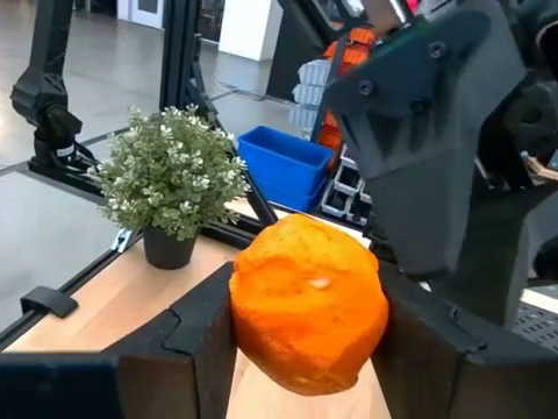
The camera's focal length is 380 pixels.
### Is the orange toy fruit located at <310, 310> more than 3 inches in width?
No

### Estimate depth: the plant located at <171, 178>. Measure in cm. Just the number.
42.5

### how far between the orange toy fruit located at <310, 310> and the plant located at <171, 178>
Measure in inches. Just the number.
14.5

